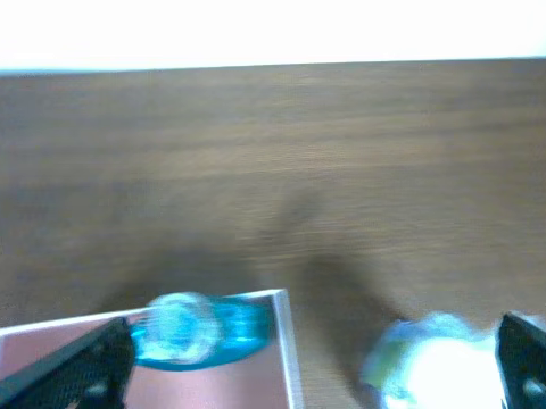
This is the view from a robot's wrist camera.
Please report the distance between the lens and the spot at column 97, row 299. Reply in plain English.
Roughly 35.4 centimetres from the viewpoint.
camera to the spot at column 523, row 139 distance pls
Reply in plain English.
40.7 centimetres.
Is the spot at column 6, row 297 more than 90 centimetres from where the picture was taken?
no
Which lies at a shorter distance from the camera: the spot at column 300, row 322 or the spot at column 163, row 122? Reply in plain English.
the spot at column 300, row 322
